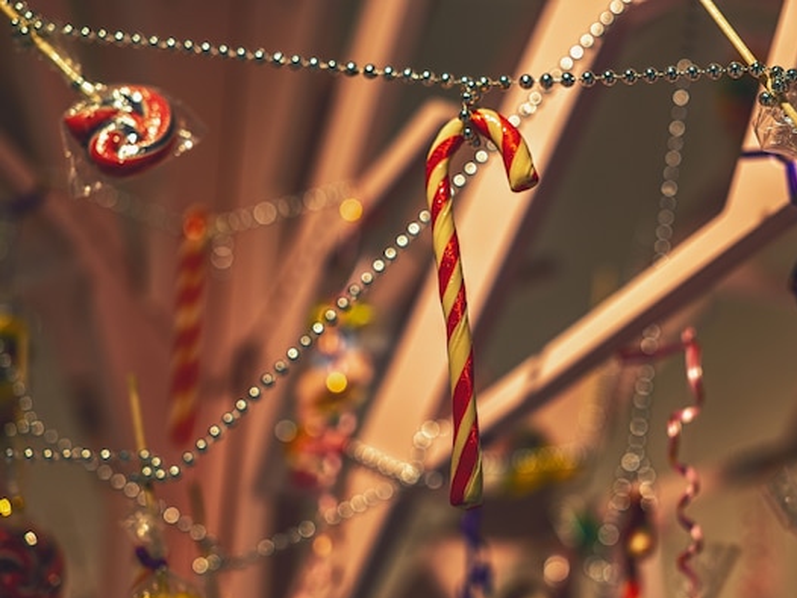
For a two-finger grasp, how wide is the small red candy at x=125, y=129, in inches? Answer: 1.7
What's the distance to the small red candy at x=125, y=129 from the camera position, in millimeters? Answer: 735
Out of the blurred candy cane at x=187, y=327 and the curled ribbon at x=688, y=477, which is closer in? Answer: curled ribbon
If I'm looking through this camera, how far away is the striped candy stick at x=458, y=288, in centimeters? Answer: 69.9
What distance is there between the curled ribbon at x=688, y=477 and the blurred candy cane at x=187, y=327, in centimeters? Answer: 33.4
